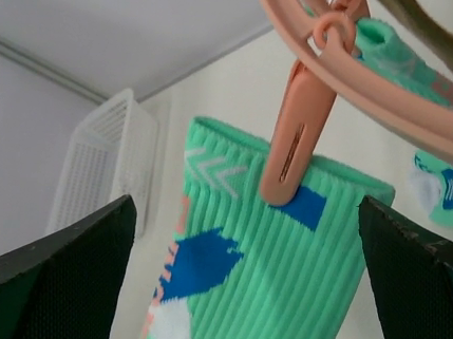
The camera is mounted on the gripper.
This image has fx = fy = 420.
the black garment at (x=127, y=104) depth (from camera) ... No black garment visible
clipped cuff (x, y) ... (x=225, y=154)
